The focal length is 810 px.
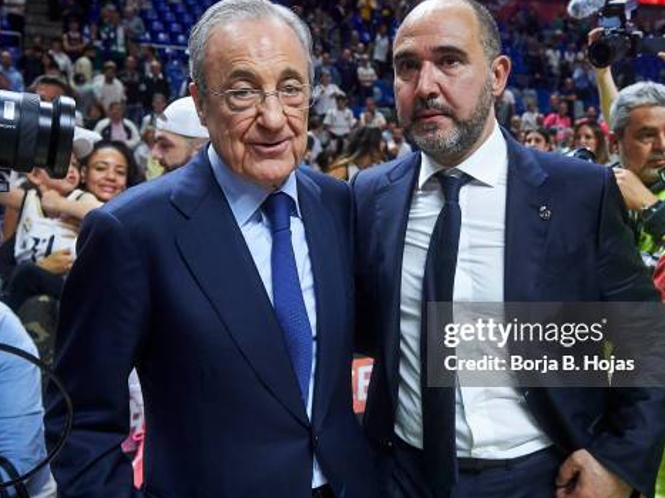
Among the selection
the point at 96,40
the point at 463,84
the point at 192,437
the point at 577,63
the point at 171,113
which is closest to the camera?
the point at 192,437

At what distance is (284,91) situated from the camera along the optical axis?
4.52 ft

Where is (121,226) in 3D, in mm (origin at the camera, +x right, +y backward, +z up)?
(-336, -1290, 35)

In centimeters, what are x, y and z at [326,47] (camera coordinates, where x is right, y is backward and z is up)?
(-11, -1534, 384)

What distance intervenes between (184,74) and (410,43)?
10711 mm

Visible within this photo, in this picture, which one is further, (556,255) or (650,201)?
(650,201)

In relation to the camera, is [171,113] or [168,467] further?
[171,113]

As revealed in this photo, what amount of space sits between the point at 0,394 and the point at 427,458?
101cm

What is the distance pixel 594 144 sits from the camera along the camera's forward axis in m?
4.32

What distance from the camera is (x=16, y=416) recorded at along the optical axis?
1880 millimetres

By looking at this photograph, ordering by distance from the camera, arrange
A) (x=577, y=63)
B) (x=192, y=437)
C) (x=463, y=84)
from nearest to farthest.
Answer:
1. (x=192, y=437)
2. (x=463, y=84)
3. (x=577, y=63)

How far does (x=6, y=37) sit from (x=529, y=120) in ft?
26.6

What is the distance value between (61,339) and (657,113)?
1.86 meters

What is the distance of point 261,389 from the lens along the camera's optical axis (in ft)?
4.30

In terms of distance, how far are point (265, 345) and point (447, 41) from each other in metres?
0.70

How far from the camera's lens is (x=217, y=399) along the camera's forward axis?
1.31m

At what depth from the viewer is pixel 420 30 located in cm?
159

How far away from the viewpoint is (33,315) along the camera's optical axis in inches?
108

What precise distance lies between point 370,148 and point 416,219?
316cm

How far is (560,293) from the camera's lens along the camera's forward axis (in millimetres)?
1518

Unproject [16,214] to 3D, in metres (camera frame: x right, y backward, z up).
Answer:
(-1.34, -3.43, 0.15)

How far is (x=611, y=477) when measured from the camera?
146 cm

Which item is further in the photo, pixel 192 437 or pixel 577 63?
pixel 577 63
